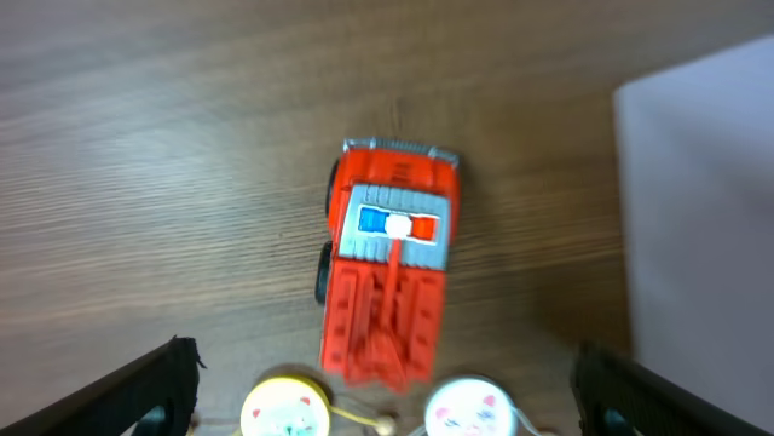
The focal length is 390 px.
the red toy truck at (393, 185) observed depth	15.0 centimetres
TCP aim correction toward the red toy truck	right: 0.3 centimetres, up: 1.7 centimetres
